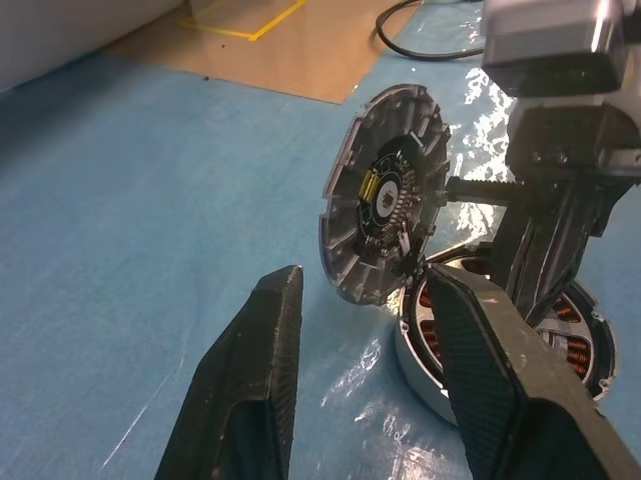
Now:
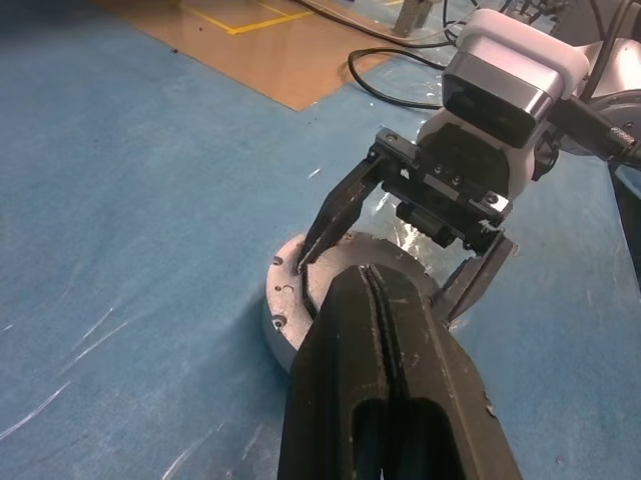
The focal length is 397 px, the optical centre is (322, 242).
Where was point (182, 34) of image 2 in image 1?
[208, 58]
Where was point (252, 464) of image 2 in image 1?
out of view
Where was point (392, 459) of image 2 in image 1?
on the gripper
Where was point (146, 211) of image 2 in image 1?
[228, 259]
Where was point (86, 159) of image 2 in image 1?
[160, 221]
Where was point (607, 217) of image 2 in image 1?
out of view
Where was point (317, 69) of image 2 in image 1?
[347, 49]
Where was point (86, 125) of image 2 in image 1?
[150, 185]
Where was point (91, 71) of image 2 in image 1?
[138, 128]
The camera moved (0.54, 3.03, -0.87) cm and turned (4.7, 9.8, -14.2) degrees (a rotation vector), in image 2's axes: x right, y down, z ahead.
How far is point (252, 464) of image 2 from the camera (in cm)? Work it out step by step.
Same point in image 1: out of view, so can't triangulate
Depth ≈ 16.6 cm
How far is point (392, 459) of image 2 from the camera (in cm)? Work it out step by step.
Same point in image 1: it moves with the camera, so can't triangulate
Depth ≈ 6.2 cm
